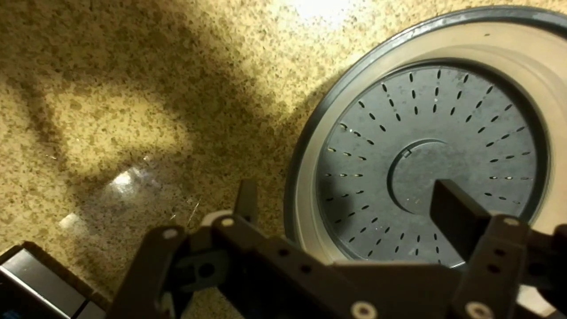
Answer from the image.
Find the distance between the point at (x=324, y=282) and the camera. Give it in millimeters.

79 mm

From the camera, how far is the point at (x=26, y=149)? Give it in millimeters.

288 mm

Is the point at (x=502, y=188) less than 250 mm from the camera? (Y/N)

N

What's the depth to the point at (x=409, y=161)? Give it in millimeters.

301 mm

